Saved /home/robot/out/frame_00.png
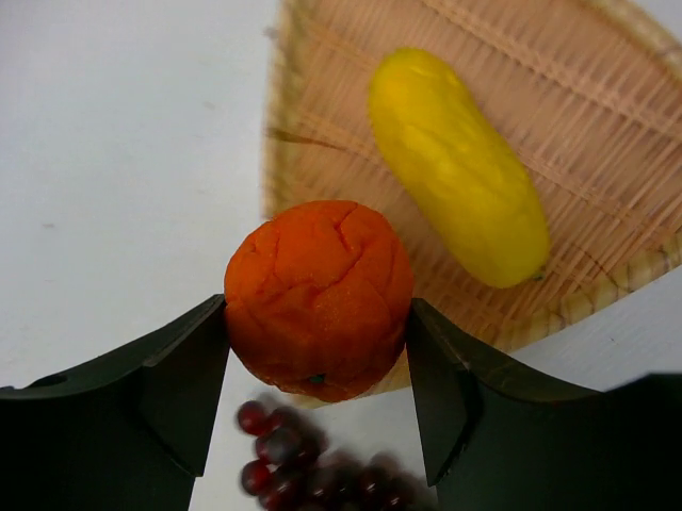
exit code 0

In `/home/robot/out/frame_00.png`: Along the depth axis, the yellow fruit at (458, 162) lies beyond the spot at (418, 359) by 5.1 cm.
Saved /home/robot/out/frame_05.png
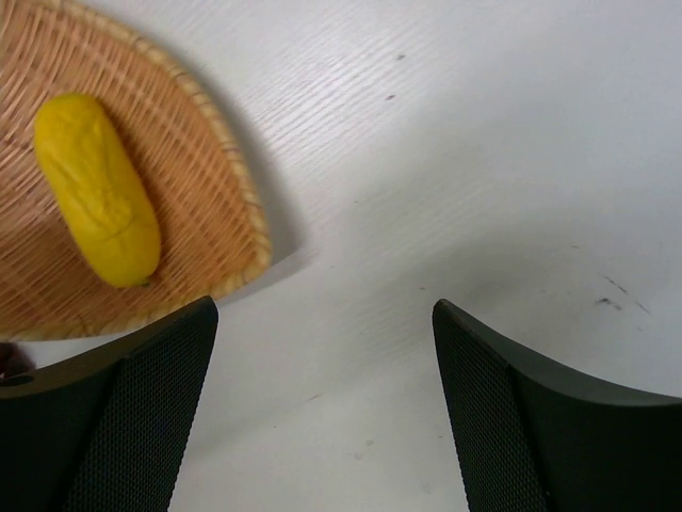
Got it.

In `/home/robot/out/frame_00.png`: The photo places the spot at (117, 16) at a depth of 25.5 cm.
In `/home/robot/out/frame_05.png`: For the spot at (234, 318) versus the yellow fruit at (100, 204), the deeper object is the spot at (234, 318).
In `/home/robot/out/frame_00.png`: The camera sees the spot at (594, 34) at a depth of 18.1 cm.
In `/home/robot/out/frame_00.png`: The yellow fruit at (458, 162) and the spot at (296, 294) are 10.3 cm apart.
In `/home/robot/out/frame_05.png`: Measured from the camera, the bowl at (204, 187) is 26.4 cm away.
